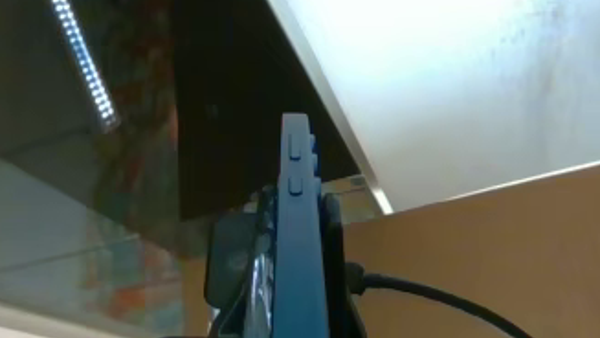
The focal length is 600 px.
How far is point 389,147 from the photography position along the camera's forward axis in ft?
2.666

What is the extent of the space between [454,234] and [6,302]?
3.422ft

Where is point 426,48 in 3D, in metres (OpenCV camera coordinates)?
(0.132, -0.124, 0.622)

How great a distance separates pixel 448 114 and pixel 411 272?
30.8 cm

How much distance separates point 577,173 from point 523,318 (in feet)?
0.803

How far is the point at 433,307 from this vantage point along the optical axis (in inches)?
35.95

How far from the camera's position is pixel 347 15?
568 mm

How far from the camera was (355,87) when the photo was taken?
67.8cm

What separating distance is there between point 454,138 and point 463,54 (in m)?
0.191

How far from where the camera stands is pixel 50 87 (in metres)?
1.754

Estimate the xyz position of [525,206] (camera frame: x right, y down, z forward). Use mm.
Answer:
(356, 60, 927)

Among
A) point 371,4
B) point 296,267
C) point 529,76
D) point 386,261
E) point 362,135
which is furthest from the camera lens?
point 386,261

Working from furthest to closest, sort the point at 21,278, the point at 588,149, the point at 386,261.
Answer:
the point at 21,278
the point at 386,261
the point at 588,149

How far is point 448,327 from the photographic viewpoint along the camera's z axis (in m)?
0.894

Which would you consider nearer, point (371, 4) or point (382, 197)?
point (371, 4)

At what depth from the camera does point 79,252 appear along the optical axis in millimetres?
1541

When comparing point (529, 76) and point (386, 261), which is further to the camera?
point (386, 261)

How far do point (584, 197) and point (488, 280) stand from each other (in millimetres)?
195

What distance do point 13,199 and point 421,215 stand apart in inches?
37.36

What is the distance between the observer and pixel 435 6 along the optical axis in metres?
0.565

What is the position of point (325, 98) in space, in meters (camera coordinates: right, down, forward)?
(0.030, -0.081, 0.692)

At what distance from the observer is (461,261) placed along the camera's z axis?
925 mm

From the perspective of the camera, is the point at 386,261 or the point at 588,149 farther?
the point at 386,261
